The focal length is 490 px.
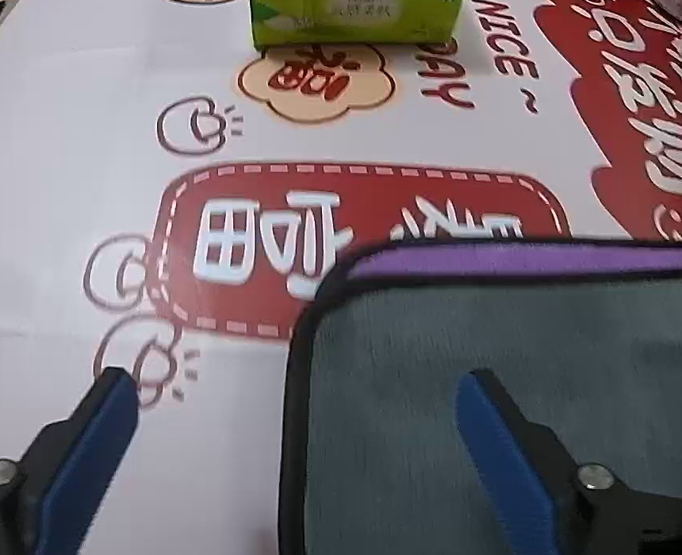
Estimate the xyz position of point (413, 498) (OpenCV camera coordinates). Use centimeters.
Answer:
(2.9, 8.4, 17.2)

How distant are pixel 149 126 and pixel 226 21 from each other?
10.7 cm

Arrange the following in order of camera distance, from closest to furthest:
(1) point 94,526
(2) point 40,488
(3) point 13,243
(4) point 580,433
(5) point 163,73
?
(2) point 40,488, (1) point 94,526, (4) point 580,433, (3) point 13,243, (5) point 163,73

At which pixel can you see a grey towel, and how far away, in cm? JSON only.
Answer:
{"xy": [548, 393], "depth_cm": 19.6}

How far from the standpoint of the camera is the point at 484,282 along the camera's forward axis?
0.22m

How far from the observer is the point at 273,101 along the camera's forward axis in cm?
26.6

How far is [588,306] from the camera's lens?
217 mm

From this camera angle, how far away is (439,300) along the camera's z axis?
0.692 ft

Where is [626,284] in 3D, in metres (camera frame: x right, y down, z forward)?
(0.149, 0.006, 0.223)

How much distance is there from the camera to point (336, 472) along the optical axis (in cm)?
17.1

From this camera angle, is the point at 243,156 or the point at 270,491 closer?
the point at 270,491

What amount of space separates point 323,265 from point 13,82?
0.26m

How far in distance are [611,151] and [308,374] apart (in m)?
0.24

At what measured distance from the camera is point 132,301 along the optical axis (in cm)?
20.8

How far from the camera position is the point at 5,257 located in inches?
8.23

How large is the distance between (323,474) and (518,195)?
0.576ft

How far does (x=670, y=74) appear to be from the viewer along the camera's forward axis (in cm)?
33.1

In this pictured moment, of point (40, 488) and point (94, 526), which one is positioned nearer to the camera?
point (40, 488)
